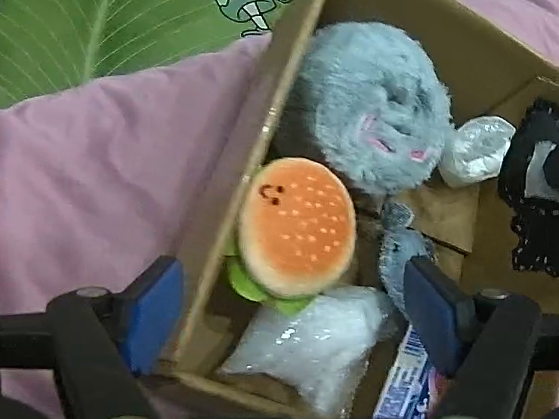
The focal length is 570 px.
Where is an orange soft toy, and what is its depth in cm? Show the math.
Pixel: (298, 214)
Edge pixels: (296, 158), (296, 297)
Size in pixels = 297 − 158 = 139 px
Physical size ≈ 5.3 cm
Depth = focal length × physical size ÷ size in pixels = 570 × 5.3 ÷ 139 = 21.7 cm
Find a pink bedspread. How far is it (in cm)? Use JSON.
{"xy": [34, 201], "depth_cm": 23.5}
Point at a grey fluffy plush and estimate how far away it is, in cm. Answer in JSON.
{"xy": [369, 109], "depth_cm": 23.4}
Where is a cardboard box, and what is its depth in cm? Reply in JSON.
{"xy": [491, 75], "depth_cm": 28.1}
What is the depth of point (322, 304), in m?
0.221
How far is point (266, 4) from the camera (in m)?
0.914
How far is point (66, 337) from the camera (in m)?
0.081
